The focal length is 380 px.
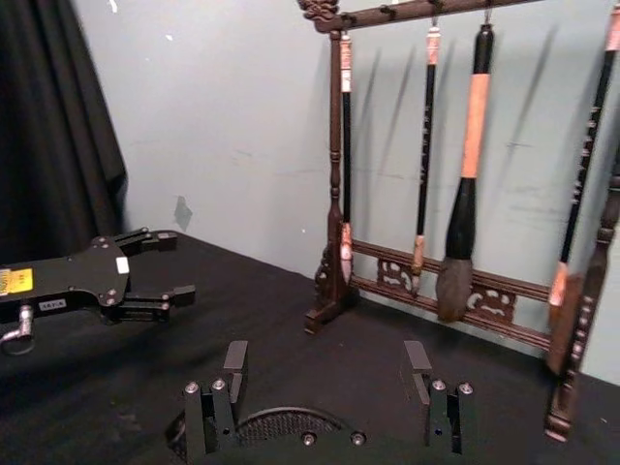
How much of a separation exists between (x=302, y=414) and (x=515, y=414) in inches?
8.55

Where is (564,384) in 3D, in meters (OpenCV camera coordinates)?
(0.208, 0.123, 0.307)

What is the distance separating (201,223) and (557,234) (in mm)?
596

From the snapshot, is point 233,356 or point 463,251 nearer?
point 233,356

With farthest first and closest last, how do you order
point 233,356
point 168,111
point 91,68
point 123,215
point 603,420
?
1. point 123,215
2. point 91,68
3. point 168,111
4. point 603,420
5. point 233,356

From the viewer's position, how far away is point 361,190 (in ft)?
1.58

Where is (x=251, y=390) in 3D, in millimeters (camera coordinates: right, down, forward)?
(-54, 153, 367)

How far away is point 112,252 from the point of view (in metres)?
0.35

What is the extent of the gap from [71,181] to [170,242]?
643mm

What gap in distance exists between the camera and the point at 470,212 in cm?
32.6

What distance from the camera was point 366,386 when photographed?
0.37m

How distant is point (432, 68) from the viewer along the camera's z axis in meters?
0.32

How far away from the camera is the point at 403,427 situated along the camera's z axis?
0.32 meters

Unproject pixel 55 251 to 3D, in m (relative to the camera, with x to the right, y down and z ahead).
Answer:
(-0.621, 0.046, 0.933)

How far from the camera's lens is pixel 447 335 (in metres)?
0.43

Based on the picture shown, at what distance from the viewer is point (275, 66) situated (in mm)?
521

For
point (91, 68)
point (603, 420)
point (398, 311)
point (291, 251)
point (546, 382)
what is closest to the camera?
point (603, 420)

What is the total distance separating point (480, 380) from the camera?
36.8 cm

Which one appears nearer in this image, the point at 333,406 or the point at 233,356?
the point at 233,356

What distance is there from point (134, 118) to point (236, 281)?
0.47m

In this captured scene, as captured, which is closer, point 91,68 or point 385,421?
point 385,421

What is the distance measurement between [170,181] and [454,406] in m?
0.75

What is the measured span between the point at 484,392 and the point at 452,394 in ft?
0.86
